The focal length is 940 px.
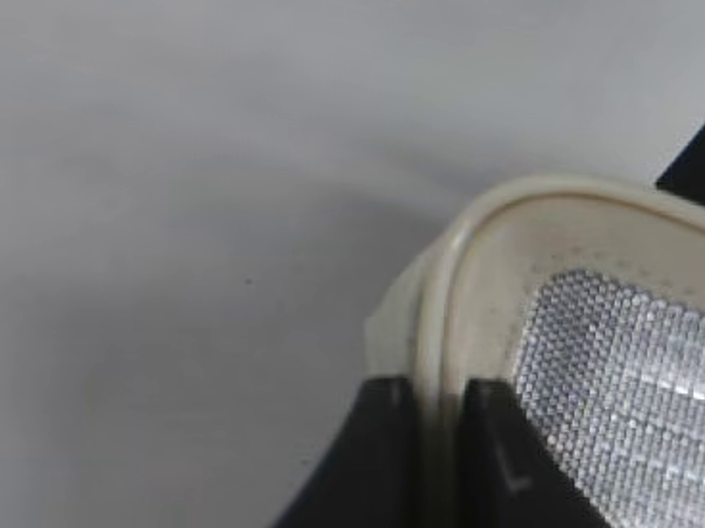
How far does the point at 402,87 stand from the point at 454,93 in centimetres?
1.8

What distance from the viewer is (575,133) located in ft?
1.032

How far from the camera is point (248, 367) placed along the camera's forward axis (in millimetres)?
282

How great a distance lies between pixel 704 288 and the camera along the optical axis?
0.543ft

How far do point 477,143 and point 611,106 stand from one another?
0.050 meters

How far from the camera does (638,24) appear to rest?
0.330m

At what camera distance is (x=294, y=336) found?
286 mm

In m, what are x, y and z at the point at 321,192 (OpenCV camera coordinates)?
(-0.010, -0.023, 0.302)

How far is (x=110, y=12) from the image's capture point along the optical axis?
319 mm

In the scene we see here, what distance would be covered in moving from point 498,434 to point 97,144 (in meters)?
0.230

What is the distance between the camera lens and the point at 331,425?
27.8 cm

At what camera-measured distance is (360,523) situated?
0.281ft

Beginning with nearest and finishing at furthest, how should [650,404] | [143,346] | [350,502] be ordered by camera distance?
[350,502]
[650,404]
[143,346]

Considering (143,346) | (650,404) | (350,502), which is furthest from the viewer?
(143,346)

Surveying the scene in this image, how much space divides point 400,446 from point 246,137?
0.721 feet

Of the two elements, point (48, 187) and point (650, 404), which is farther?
point (48, 187)

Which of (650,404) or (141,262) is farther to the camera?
(141,262)

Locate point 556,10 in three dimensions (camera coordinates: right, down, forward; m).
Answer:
(0.073, -0.091, 0.331)

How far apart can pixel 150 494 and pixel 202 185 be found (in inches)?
3.67

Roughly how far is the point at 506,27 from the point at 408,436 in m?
0.252

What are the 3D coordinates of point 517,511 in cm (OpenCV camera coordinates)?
(1.5, 2.2, 8.7)

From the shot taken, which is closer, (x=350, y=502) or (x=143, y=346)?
(x=350, y=502)

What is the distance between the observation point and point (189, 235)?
29.5 cm
